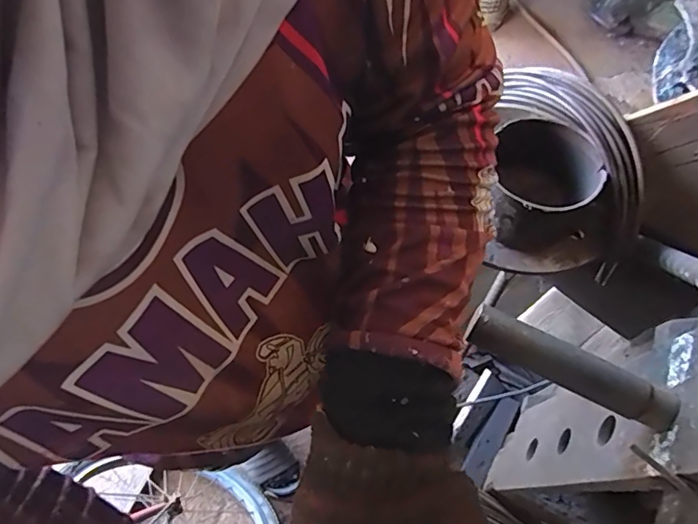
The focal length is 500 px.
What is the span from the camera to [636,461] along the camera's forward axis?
1.352 ft

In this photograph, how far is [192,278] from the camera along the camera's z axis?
0.820 feet

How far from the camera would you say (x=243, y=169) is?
0.725 ft

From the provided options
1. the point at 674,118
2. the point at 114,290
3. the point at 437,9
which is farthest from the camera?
the point at 674,118

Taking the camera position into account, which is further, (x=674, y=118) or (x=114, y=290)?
(x=674, y=118)

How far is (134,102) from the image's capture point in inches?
5.82

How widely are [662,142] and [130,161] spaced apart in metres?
0.526

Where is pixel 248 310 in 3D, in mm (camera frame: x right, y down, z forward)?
(-60, 29, 292)

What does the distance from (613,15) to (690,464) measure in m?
2.035

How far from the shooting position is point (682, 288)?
588mm

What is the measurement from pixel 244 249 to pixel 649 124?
0.431m

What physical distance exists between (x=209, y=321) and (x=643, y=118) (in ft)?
1.497

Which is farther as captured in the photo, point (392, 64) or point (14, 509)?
point (14, 509)

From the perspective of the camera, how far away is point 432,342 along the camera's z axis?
0.268 metres

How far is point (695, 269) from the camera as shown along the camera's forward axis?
0.445 meters

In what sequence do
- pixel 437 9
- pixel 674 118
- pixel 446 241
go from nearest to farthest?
1. pixel 437 9
2. pixel 446 241
3. pixel 674 118

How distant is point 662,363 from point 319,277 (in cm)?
32.5

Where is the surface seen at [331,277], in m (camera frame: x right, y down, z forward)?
(-0.012, 0.010, 0.330)

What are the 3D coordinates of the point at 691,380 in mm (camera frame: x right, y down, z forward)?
(255, 88, 395)

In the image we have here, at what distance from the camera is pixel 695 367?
398mm

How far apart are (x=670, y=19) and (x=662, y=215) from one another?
174.3 cm

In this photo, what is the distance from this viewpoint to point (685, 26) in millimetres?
753
